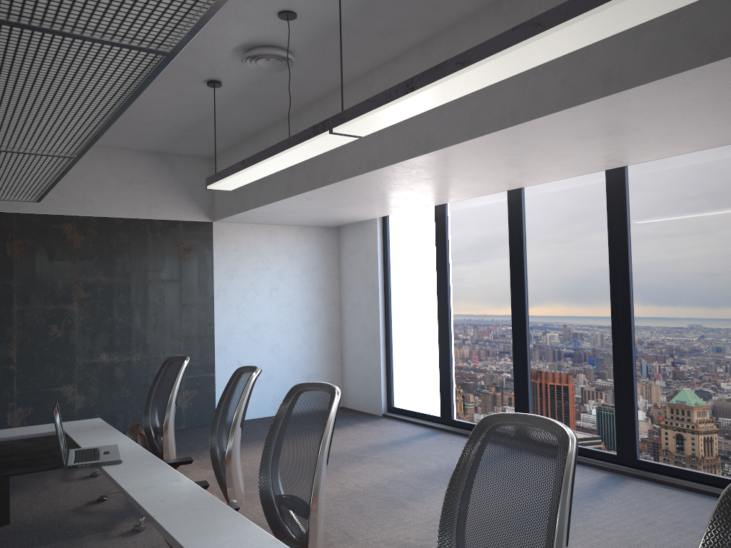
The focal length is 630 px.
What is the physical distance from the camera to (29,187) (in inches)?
165

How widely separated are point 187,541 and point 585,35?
87.2 inches

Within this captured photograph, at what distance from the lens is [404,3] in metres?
3.93

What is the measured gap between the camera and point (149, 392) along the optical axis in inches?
172

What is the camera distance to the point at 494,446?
1881 millimetres

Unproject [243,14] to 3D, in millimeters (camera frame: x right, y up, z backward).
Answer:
(-775, 1653, -4032)

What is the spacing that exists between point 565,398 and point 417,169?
2.60m

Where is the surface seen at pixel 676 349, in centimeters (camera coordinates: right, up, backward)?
(246, -60, -500)

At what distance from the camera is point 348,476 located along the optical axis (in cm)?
544

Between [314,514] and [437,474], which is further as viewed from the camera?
[437,474]

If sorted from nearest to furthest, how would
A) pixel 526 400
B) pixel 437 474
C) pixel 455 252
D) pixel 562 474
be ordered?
pixel 562 474 < pixel 437 474 < pixel 526 400 < pixel 455 252

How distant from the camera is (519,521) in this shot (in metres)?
1.69

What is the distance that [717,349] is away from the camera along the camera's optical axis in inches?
187

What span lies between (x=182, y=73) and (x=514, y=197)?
11.0 ft

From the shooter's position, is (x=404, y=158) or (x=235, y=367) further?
(x=235, y=367)

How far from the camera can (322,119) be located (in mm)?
5729

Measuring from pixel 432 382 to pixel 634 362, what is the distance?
2.68 m

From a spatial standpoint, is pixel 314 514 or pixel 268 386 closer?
pixel 314 514

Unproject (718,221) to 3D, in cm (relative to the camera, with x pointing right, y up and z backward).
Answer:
(264, 39, -473)

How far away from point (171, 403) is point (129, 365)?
147 inches

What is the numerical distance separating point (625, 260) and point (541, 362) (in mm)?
1340

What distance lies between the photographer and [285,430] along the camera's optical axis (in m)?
2.70

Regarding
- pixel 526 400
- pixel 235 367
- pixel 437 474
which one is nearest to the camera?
pixel 437 474
